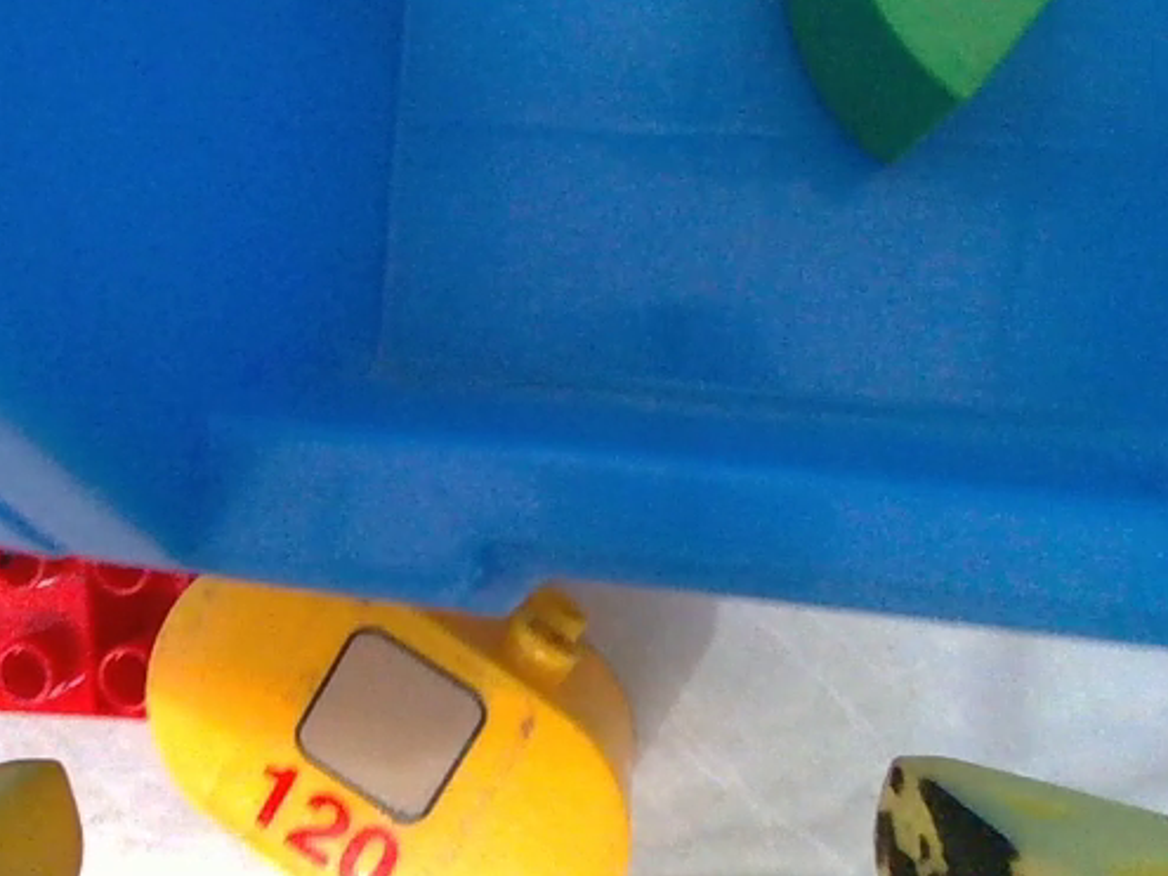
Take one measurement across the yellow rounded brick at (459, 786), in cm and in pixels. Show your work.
Real size ~ 5.5 cm
Edge pixels: (176, 777), (627, 792)
Apparent size = sqrt((627 - 176)**2 + (792 - 777)**2) = 451 px
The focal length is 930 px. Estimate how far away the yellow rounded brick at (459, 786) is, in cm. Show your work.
Depth = focal length * real size / apparent size = 930 * 5.5 / 451 = 11.3 cm
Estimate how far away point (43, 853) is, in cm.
8.7
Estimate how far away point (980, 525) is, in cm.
7.3
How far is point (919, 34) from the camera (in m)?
0.09
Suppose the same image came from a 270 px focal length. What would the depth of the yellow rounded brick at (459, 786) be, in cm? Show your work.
Depth = focal length * real size / apparent size = 270 * 5.5 / 451 = 3.3 cm
